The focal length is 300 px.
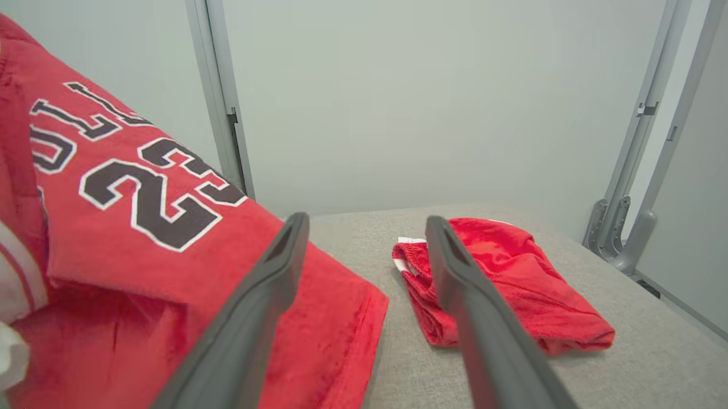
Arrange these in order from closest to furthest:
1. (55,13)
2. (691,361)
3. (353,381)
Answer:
1. (353,381)
2. (691,361)
3. (55,13)

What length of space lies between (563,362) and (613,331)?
0.047 m

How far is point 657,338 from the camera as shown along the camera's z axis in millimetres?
252

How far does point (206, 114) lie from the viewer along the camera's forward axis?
25.88 inches

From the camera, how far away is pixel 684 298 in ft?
2.094

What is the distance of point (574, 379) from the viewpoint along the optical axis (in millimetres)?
221

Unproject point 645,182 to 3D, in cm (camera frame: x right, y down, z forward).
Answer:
(76.1, -6.0, 76.6)

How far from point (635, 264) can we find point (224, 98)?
3.627 feet

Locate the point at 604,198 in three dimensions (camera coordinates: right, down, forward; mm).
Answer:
(687, -18, 824)

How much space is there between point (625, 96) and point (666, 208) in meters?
0.291

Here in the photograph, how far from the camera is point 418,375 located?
0.225 metres

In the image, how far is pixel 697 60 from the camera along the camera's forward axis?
596 mm

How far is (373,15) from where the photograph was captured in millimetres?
608

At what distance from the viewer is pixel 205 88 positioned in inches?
25.12

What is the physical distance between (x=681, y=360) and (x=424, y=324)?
0.724ft

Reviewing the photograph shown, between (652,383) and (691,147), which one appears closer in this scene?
(652,383)

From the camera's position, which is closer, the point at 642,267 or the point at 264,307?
the point at 264,307

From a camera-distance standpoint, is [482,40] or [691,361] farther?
[482,40]

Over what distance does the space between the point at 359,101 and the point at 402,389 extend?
591 mm

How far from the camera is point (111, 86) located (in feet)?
2.015

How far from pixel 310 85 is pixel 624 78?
2.481 ft

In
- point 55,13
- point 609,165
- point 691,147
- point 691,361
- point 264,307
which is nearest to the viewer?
point 264,307

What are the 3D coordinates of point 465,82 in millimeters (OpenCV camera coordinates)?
(232, -279, 676)
